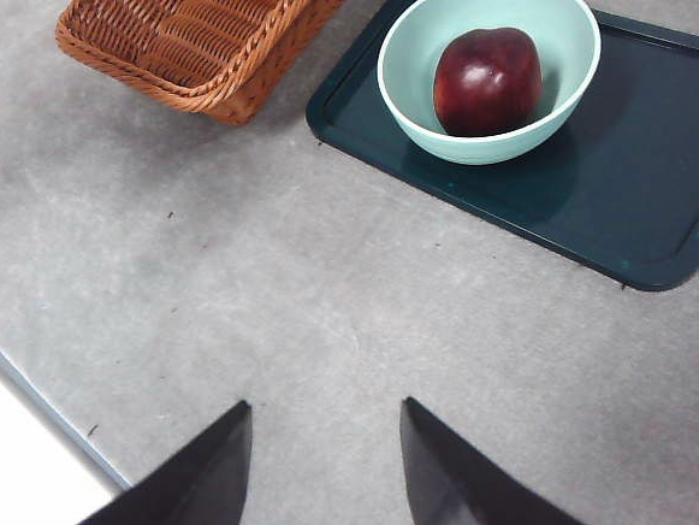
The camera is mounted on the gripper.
how much do we translate the arm in the plane perpendicular to the gripper's axis to target the basket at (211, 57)
=> Left by 9.1 centimeters; up by 8.6 centimeters.
How far sideways, vertically and forward or back is the dark tray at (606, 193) from the tool tip?
=> Right by 16.2 centimeters; up by 0.9 centimeters; forward by 20.7 centimeters.
What left/right and up/down correction puts the mint-green bowl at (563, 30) dead ahead of the jaws?
=> Right by 13.6 centimeters; up by 9.6 centimeters.
How much more forward travel do the fingers need to be level with the mint-green bowl?
=> Roughly 23.8 centimeters.
